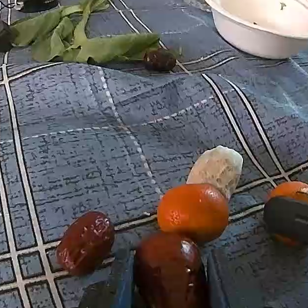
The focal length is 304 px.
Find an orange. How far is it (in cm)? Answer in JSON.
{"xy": [193, 212], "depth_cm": 13.0}
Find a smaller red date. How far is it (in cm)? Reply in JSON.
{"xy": [86, 243], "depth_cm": 12.4}
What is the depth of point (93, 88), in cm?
19.9
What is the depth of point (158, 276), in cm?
11.0
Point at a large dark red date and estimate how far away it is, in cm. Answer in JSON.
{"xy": [174, 287], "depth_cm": 10.7}
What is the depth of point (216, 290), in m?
0.093
